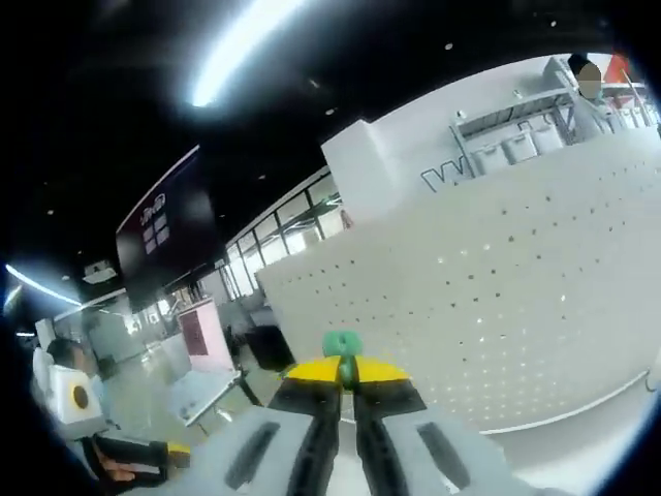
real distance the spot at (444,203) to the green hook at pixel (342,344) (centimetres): 15.8
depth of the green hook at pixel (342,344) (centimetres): 11.9
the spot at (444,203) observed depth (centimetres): 19.1
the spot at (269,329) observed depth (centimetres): 234.2
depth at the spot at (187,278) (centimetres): 48.6
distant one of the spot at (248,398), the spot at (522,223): spot at (248,398)
